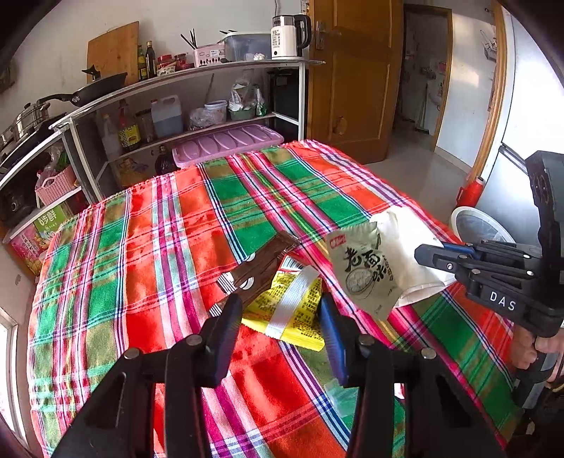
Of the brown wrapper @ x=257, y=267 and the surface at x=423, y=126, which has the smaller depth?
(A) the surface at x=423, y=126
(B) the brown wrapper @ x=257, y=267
B
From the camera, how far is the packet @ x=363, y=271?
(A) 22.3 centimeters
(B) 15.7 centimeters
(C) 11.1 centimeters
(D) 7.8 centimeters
B
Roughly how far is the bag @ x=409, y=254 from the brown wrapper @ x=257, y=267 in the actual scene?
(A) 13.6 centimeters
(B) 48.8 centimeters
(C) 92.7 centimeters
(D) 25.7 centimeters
A
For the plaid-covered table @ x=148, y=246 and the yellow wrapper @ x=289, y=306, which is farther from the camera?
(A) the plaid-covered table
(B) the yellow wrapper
A
